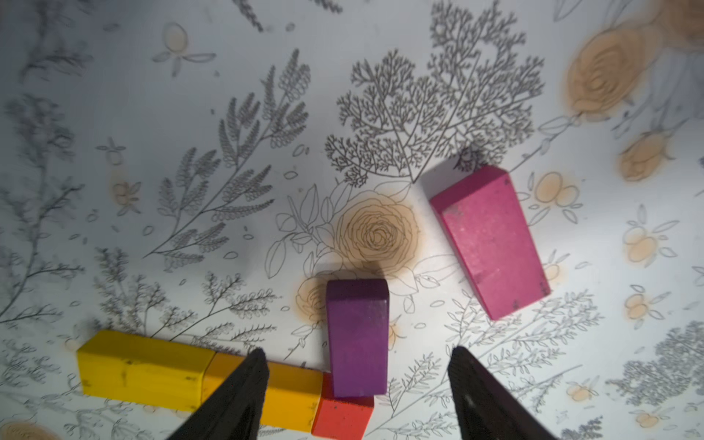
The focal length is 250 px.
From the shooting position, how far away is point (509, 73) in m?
0.092

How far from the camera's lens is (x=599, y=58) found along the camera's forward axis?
0.091 m

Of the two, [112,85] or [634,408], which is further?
[634,408]

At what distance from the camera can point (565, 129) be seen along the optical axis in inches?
3.90

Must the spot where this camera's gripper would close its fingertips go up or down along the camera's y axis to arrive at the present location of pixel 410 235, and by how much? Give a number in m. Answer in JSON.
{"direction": "up", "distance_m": 0.043}

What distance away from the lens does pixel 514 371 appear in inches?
5.70

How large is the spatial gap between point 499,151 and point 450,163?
0.067 feet

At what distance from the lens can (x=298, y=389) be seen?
13.1 centimetres

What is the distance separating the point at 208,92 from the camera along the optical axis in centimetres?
9.3

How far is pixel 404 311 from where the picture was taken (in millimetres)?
129

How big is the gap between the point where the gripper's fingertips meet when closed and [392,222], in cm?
5.4

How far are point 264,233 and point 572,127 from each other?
5.32 inches

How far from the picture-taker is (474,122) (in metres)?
0.098

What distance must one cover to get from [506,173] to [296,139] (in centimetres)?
8.0

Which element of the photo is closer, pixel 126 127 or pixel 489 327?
pixel 126 127

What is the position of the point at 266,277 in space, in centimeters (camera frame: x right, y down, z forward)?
(-4.4, 2.7, 12.1)

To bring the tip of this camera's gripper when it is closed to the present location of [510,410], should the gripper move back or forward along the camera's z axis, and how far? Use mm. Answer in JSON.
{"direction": "back", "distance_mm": 30}

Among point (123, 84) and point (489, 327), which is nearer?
point (123, 84)

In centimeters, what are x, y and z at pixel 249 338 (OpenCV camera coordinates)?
(-5.8, 6.1, 13.4)

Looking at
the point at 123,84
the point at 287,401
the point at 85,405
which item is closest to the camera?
the point at 123,84

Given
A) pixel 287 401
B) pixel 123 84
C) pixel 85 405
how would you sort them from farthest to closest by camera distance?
pixel 85 405 → pixel 287 401 → pixel 123 84

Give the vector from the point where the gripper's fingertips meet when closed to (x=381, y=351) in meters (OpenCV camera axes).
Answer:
(0.012, 0.009, 0.023)

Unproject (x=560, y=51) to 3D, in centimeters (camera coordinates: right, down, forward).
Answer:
(7.4, -5.7, 9.0)

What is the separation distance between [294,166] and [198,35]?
0.052 m

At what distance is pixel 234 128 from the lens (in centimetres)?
9.7

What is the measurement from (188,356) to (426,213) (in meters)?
0.140

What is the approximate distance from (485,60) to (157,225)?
0.149 meters
